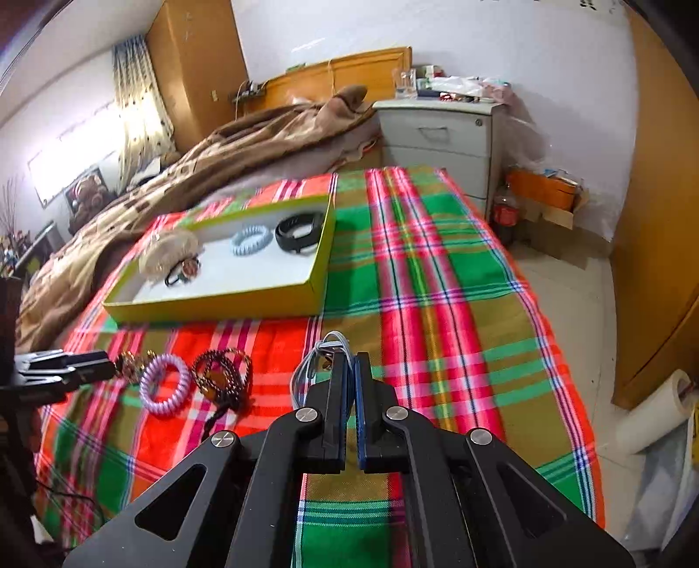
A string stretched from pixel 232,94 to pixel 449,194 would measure eighty-six inches.
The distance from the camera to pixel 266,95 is fifty-eight inches.
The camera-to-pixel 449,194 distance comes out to twelve inches.
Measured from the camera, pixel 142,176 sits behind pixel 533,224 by thirty-four inches.
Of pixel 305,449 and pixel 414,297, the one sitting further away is pixel 414,297.
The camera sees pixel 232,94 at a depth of sixty-one inches.
